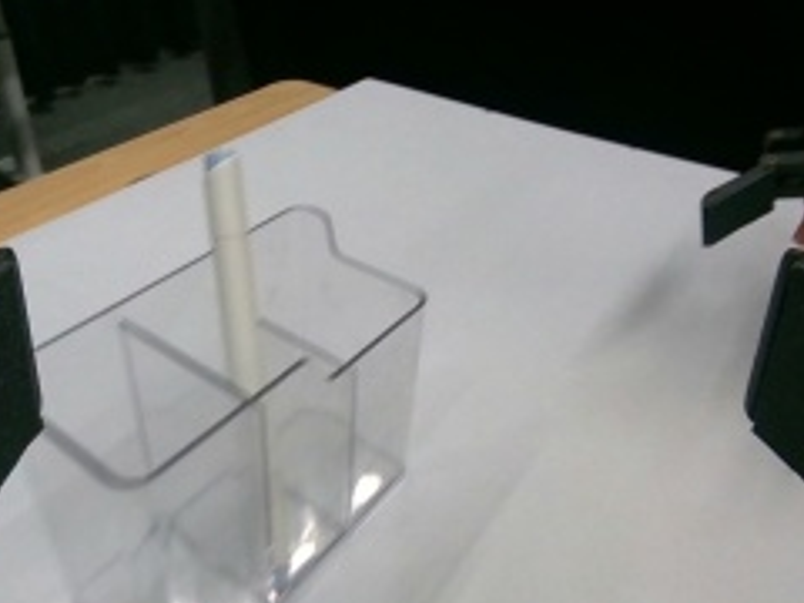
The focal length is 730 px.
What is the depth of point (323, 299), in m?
0.29
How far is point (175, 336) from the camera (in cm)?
24.6
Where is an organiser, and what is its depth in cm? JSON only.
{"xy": [212, 480], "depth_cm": 18.8}
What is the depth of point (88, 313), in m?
0.39
